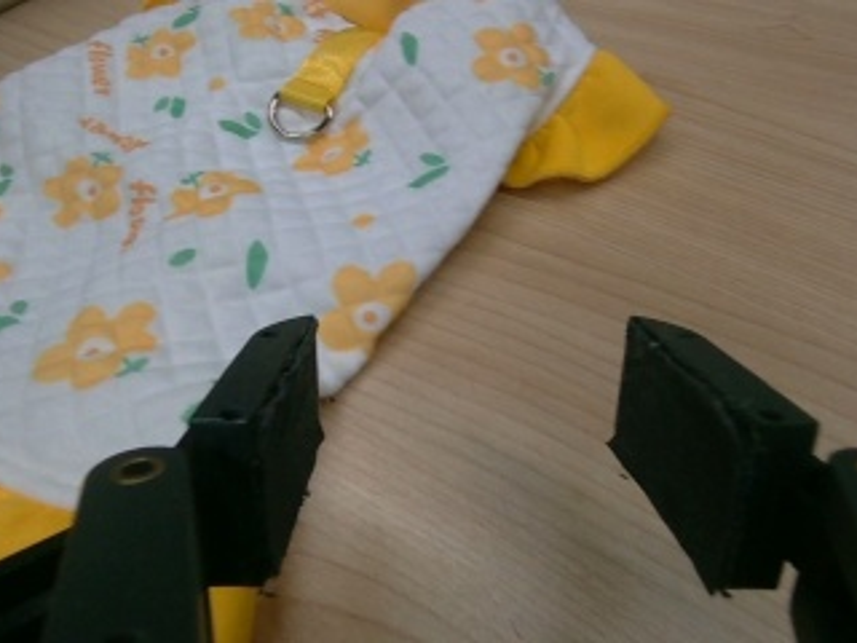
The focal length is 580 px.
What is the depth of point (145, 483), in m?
0.063
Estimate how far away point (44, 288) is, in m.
0.171
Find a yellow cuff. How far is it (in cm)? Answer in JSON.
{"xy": [606, 119], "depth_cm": 18.9}
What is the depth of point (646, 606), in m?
0.117
